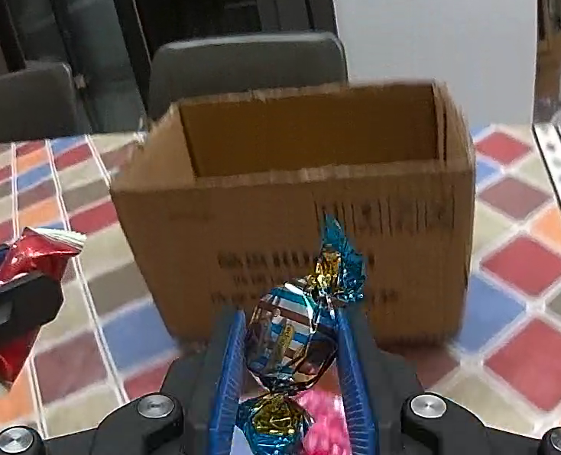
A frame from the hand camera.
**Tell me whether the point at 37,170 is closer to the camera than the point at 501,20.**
yes

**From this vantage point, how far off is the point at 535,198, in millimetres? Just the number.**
437

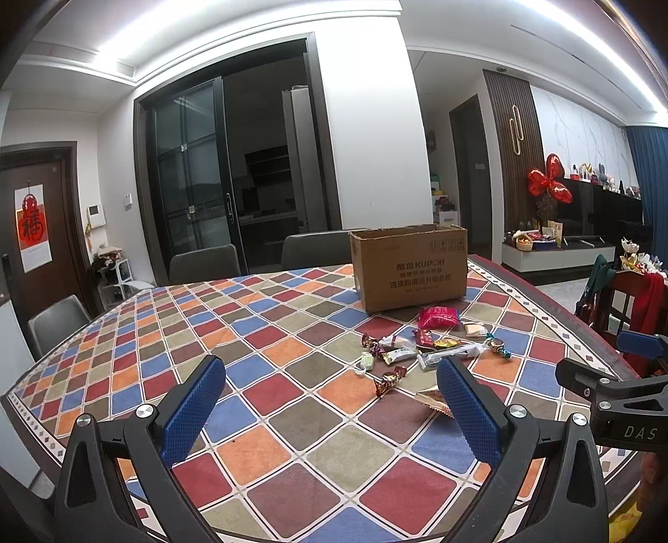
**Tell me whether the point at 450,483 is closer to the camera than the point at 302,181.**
yes

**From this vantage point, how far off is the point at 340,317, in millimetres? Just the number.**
516

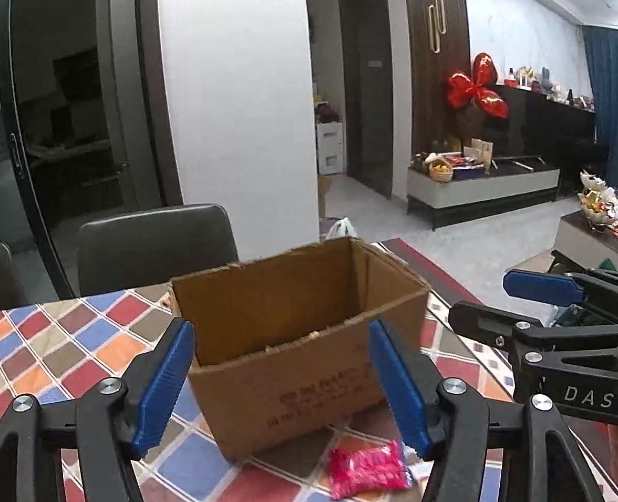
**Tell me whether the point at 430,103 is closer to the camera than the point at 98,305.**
no

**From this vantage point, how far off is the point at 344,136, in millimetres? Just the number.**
3421

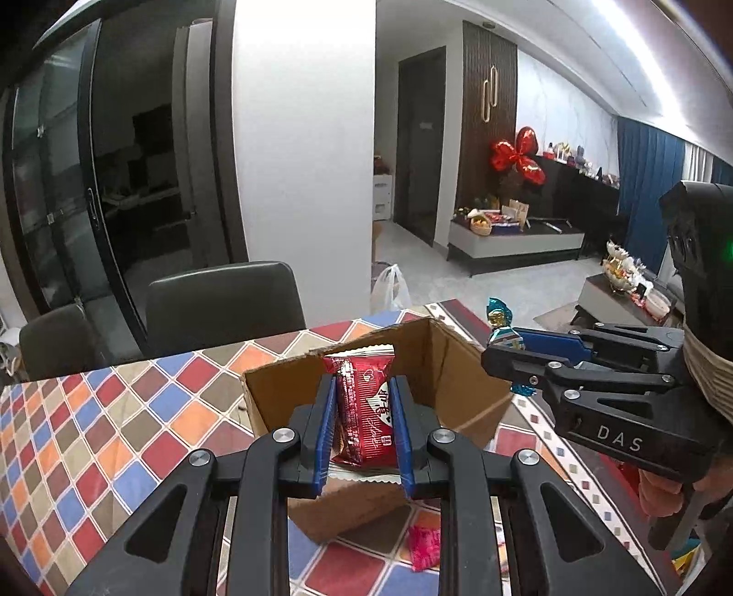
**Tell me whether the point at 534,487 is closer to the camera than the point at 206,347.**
yes

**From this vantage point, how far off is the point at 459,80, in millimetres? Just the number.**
1627

